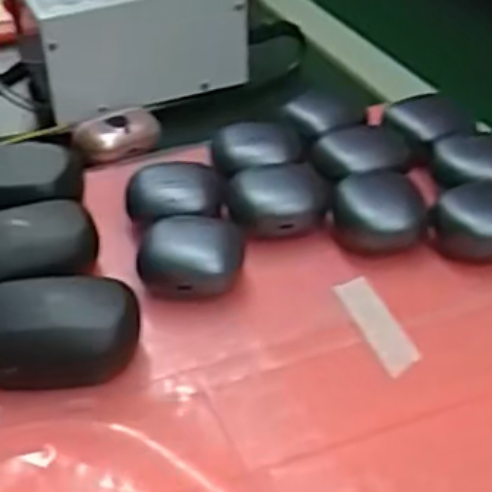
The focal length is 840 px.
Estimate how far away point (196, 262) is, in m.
0.443
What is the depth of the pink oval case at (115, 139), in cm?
58.6
